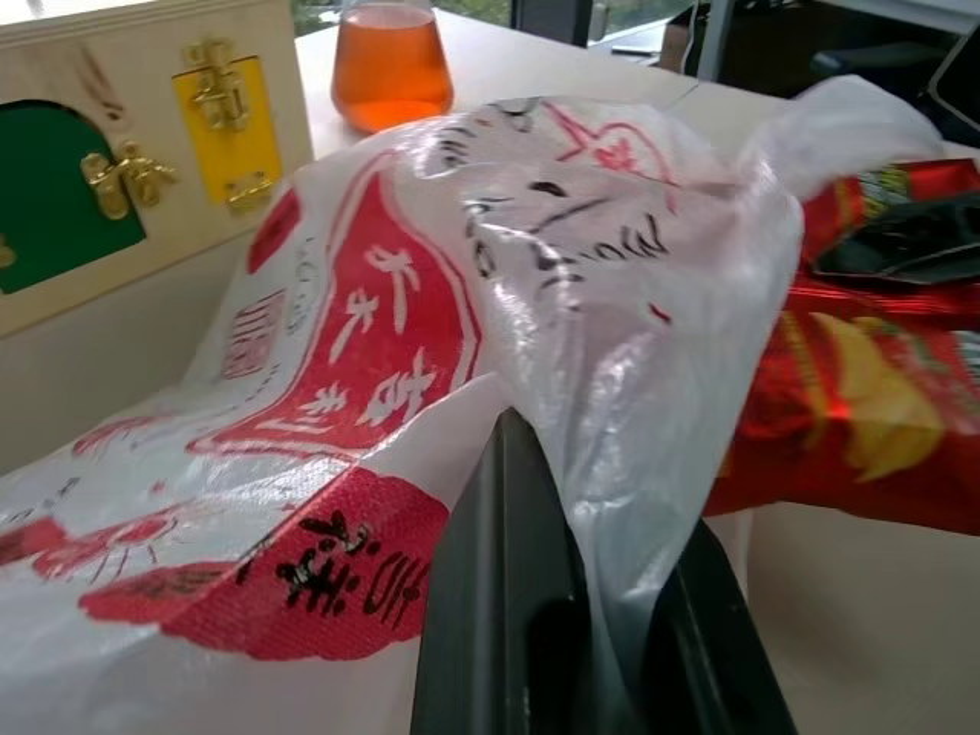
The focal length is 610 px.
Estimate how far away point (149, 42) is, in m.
0.232
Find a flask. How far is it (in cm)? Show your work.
Pixel: (388, 66)
Edge pixels: (333, 77), (441, 48)
Apparent size = sqrt((441 - 333)^2 + (77 - 48)^2) = 112 px
True size: about 7.4 cm
Depth = focal length * true size / apparent size = 610 * 7.4 / 112 = 40.3 cm
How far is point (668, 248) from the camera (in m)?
0.102
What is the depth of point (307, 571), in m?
0.095
